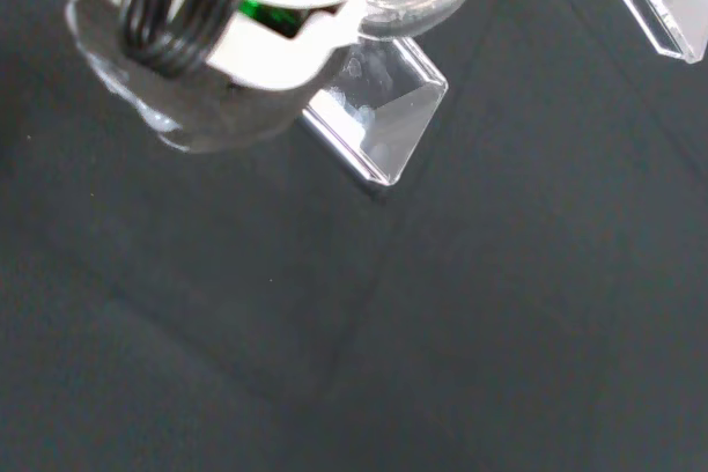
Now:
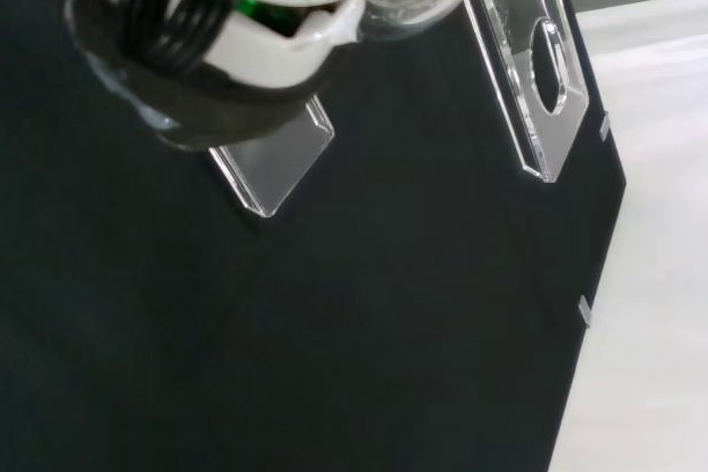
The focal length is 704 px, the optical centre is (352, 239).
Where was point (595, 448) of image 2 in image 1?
out of view
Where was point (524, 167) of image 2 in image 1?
[660, 51]
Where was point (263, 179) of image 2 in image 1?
[380, 147]
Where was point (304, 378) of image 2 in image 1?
[467, 347]
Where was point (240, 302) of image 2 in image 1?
[380, 277]
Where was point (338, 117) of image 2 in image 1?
[450, 68]
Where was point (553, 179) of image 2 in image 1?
[699, 57]
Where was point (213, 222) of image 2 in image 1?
[336, 200]
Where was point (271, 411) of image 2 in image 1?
[437, 384]
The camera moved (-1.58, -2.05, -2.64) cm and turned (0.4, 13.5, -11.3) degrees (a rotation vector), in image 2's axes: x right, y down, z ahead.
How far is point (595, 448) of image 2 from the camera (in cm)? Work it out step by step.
Match in image 1: out of view, so can't triangulate
Depth by eye ≈ 78.4 cm
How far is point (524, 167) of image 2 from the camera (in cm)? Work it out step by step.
Match in image 1: (660, 51)
Lens distortion: small
With the camera's turn undone = (660, 51) rotated by (-0.4, -13.5, 11.3) degrees = (506, 114)
Disparity in y = 114 − 167 = -53 px
Pixels from centre = 114 − 239 = -125 px
Depth = (focal length × move down − pixels from centre × move ahead) / disparity = (704 × (-2.05) − (-125) × (-2.64)) / (-53) = (-1443.2 − 330) / (-53) = -1773.2 / (-53) = 33.5 cm
